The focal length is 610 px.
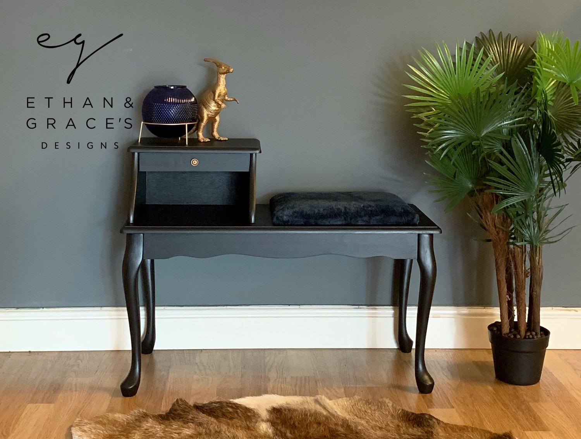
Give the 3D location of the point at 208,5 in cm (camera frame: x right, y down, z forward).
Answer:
(-33, -87, 246)

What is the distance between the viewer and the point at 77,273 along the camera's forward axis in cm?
266

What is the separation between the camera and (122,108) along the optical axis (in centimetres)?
253

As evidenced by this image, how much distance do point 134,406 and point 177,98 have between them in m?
1.16

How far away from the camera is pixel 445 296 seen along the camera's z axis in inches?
108

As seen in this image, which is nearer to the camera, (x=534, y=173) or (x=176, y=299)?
(x=534, y=173)

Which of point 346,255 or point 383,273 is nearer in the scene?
point 346,255

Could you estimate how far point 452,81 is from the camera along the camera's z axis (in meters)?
2.19

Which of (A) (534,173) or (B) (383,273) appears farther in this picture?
(B) (383,273)

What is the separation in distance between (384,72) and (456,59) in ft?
1.44

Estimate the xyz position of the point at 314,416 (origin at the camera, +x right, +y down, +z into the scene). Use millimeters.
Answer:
(83, 686, 2113)

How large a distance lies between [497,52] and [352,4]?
0.61 m

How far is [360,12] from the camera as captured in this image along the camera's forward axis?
8.19ft

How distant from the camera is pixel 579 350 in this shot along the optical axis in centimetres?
277

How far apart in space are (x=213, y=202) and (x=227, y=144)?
326 mm

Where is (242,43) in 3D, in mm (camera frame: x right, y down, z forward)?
(-196, -721, 2492)

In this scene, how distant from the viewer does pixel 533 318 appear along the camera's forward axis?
240 centimetres

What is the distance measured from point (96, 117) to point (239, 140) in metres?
0.61

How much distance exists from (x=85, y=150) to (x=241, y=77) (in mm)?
726

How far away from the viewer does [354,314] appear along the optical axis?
2732mm

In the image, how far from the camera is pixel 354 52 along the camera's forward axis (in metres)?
2.53
